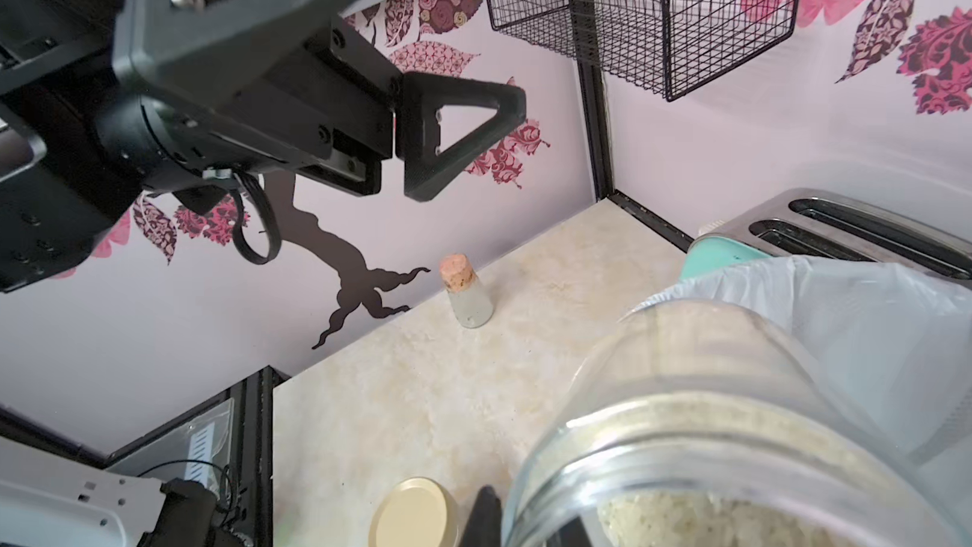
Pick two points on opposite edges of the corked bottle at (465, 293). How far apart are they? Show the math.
True size ≈ 12.0 cm
Opposite edges: (447, 256), (481, 324)
Size in pixels = √((481 − 447)² + (324 − 256)²) = 76 px
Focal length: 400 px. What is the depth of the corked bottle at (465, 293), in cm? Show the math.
Distance = focal length × true size / size in pixels = 400 × 12.0 / 76 = 63.2 cm
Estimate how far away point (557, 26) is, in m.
0.624
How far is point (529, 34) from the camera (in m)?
0.622
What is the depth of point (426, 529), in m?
0.366
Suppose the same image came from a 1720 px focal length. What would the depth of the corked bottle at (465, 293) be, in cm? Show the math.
Distance = focal length × true size / size in pixels = 1720 × 12.0 / 76 = 271.6 cm
